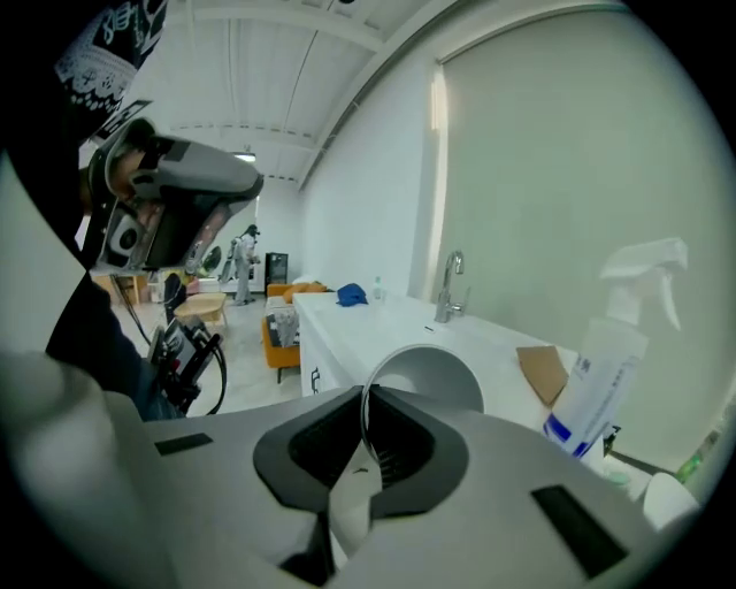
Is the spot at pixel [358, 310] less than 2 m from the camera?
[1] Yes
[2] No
[1]
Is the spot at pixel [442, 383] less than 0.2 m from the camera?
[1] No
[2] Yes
[2]
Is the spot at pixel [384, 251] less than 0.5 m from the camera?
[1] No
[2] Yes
[1]
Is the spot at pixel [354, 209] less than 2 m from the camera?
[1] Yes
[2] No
[1]
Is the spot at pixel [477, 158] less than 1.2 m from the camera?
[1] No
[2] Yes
[2]
